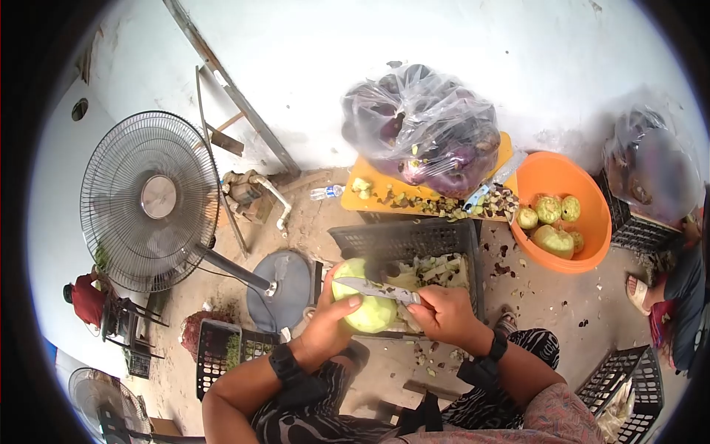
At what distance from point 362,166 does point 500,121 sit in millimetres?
688

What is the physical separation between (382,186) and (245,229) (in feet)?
3.431

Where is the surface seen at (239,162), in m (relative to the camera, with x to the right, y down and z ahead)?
(-1.031, -0.548, 1.443)

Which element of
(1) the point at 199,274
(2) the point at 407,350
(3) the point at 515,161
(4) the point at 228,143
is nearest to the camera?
(3) the point at 515,161

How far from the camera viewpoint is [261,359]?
247mm

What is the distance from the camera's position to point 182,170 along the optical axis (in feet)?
1.323

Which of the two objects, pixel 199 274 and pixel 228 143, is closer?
pixel 228 143

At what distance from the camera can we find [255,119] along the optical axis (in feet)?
3.373

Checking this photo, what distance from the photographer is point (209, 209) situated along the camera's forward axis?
51.8 cm

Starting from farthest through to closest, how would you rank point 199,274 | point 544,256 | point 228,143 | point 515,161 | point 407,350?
point 199,274 > point 228,143 > point 407,350 > point 515,161 > point 544,256

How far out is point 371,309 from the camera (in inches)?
10.29

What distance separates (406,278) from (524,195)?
2.192 feet

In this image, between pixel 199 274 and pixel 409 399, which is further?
pixel 199 274

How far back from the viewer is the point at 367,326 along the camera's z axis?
0.874 ft

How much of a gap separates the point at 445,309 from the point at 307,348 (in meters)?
0.187

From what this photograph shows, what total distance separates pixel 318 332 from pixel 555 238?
805mm

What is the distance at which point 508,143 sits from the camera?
66.4 centimetres

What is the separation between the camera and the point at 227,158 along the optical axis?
4.589 feet

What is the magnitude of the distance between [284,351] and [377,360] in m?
0.616

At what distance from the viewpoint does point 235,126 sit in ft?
3.589

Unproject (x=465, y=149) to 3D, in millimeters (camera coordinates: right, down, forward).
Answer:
(228, -214, 513)

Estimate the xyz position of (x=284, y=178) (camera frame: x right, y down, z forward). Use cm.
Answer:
(-62.7, -38.6, 144.4)
